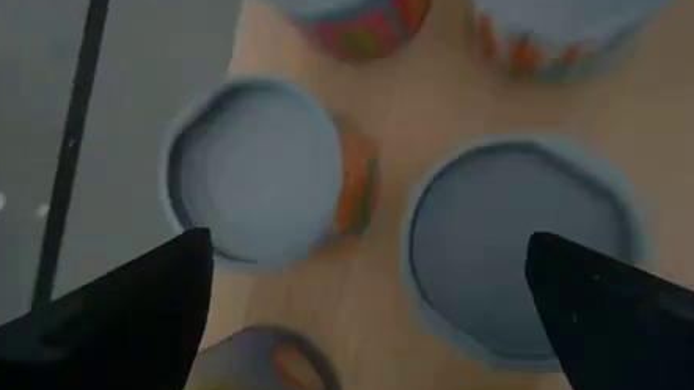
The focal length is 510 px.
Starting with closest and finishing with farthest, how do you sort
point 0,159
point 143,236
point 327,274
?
point 327,274
point 143,236
point 0,159

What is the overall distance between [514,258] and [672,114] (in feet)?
0.308

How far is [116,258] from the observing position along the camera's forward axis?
143.3 cm

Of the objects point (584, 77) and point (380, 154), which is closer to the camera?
point (584, 77)

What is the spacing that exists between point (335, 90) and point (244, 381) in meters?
0.115

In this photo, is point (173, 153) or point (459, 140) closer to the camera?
point (173, 153)

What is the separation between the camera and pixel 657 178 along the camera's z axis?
0.174 metres

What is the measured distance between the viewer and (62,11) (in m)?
1.529

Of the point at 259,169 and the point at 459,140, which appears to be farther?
the point at 459,140

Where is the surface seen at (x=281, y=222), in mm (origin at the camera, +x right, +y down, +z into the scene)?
(-20, 8, 155)

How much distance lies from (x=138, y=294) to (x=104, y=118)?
5.156 ft

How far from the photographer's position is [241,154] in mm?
159

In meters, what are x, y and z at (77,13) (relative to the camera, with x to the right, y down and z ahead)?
(-0.829, -0.558, 1.511)

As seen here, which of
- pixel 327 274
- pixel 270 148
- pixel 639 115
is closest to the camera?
pixel 270 148

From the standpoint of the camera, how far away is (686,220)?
0.564 ft

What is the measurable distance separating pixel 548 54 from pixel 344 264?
0.351 feet

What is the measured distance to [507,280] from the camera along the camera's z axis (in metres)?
0.128

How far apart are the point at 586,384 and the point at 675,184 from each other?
114 millimetres

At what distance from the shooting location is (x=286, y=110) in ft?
0.500

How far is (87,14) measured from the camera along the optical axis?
4.923 feet

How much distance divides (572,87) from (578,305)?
115mm

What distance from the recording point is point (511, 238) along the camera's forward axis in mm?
127

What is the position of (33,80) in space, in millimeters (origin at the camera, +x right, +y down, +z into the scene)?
(-984, -357, 1548)
